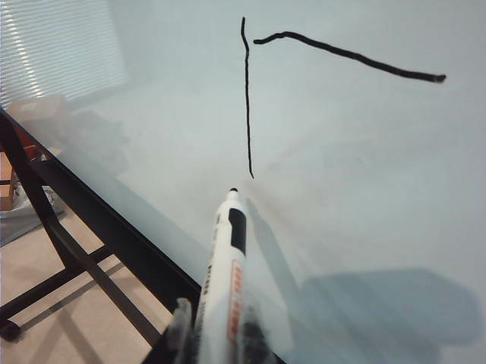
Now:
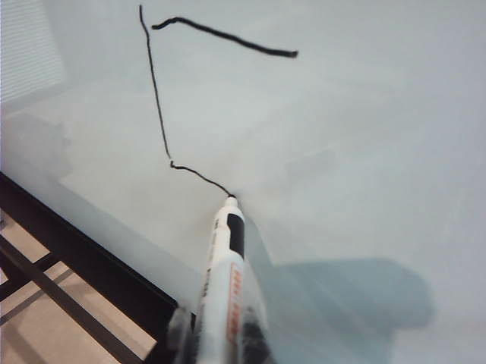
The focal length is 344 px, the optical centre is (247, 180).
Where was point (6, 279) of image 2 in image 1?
[63, 267]
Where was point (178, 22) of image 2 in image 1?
[287, 37]
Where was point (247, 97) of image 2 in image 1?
[363, 122]
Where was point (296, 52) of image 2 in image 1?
[443, 77]
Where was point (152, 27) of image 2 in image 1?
[254, 41]
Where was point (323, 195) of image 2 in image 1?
[450, 241]
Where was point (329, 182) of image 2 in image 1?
[461, 228]
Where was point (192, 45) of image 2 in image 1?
[301, 62]
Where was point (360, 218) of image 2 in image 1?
out of view
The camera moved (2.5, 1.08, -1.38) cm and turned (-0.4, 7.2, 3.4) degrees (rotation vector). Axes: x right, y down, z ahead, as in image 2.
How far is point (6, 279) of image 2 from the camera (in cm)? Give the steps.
In image 1: (63, 267)
Lens distortion: small
Without the rotation = (63, 267) rotated by (0.4, -7.2, -3.4) degrees = (10, 284)
Parallax in y = 284 - 279 = 5 px, too small to triangulate
Depth by eye: about 112.0 cm
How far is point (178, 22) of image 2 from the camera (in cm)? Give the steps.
In image 1: (287, 37)
Lens distortion: small
Without the rotation = (287, 37) rotated by (0.4, -7.2, -3.4) degrees = (235, 34)
Parallax in x = 235 - 178 = 57 px
Pixels from centre = 235 - 247 = -12 px
Depth = (focal length * move right - pixels from centre * move ahead) / parallax = (344 * 2.5 - (-12) * (-1.38)) / 57 = (860 - 16.56) / 57 = 843.44 / 57 = 14.8 cm
